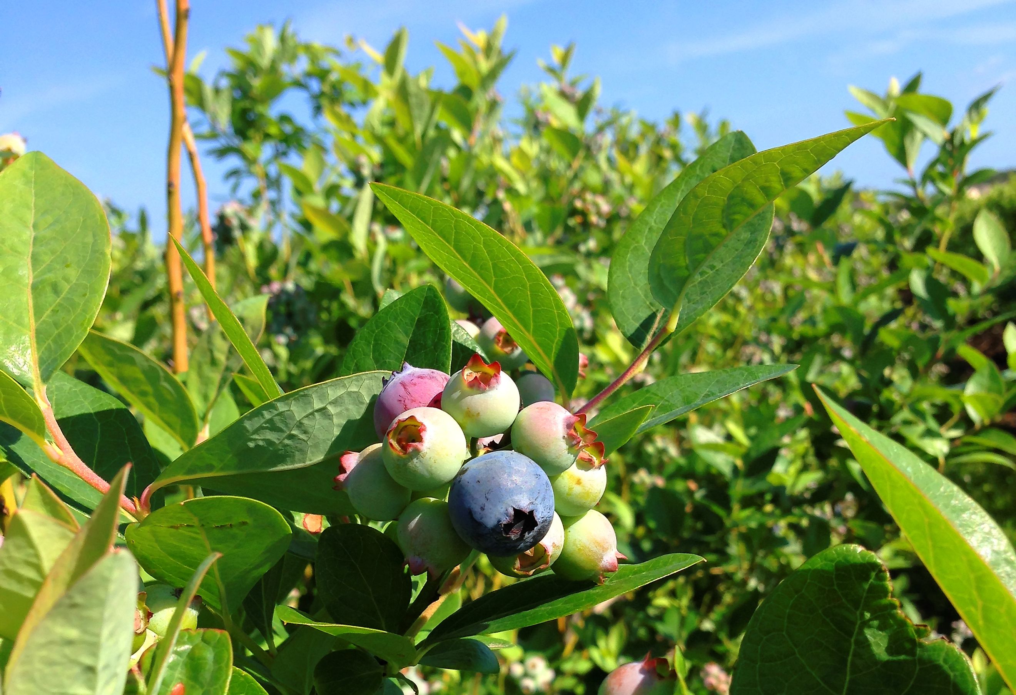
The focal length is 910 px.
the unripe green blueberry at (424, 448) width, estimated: 12 mm
